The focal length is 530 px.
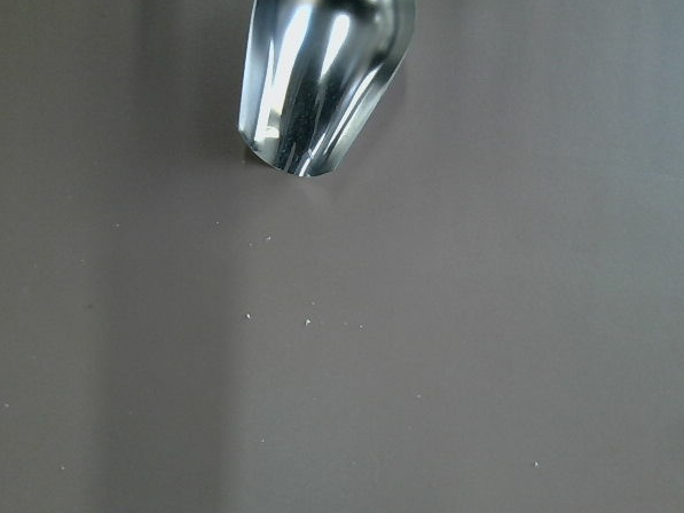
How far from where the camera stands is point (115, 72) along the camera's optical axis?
1.157 ft

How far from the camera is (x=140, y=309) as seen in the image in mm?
361

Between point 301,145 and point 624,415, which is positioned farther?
point 624,415

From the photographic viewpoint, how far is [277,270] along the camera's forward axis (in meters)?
0.36

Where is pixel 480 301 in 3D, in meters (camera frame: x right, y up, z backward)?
(0.096, -0.031, -0.364)

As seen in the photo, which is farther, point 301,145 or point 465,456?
point 465,456

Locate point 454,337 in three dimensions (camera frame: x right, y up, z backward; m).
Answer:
(0.078, -0.056, -0.365)

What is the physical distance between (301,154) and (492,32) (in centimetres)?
15.3

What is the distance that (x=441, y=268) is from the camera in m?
0.36

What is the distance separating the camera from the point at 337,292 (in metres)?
0.36

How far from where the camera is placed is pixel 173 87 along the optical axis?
0.35m

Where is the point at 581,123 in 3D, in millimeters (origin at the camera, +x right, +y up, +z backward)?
(163, 91, -359)

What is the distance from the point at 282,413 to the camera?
0.37 metres

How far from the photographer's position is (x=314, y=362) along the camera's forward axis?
36.4 cm

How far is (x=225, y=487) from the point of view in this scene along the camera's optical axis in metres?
0.37

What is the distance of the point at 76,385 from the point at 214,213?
0.15 meters

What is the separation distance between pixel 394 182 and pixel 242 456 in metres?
0.22

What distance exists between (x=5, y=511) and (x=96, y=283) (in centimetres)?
17.1

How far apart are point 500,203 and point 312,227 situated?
0.13 metres
